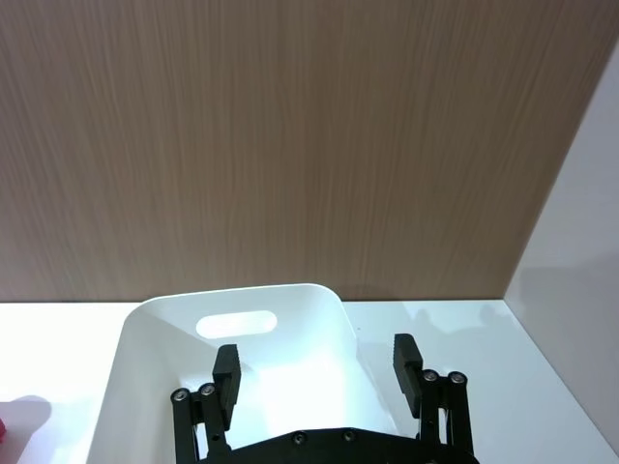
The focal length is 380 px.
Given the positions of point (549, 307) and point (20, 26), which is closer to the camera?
point (20, 26)

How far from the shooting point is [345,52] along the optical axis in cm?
35.5

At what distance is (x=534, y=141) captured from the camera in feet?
1.355

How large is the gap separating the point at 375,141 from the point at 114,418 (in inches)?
13.41

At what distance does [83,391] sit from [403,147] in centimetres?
42.4

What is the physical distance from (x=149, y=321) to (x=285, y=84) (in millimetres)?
258

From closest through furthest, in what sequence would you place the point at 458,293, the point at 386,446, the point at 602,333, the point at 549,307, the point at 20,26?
1. the point at 386,446
2. the point at 20,26
3. the point at 602,333
4. the point at 549,307
5. the point at 458,293

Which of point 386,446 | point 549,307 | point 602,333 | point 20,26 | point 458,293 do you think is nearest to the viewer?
point 386,446

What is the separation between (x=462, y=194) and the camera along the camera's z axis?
1.461 feet

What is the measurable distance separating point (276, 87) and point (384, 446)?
33.4cm

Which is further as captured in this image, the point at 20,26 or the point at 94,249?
the point at 94,249

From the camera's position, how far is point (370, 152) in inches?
16.16

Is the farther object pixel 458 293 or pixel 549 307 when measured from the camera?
pixel 458 293

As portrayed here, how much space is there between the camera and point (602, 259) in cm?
37.9

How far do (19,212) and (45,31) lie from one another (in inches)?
8.05

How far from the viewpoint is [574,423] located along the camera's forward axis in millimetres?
387

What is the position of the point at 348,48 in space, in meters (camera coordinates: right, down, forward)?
(0.038, -0.171, 0.353)

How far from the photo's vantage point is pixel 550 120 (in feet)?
1.313

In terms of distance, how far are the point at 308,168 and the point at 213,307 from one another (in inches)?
6.96

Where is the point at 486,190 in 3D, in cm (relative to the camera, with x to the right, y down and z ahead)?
(21.0, -4.9, 44.4)

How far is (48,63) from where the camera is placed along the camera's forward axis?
13.66 inches

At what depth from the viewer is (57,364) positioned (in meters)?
0.419

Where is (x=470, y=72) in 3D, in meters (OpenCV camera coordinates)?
(0.159, -0.156, 0.370)
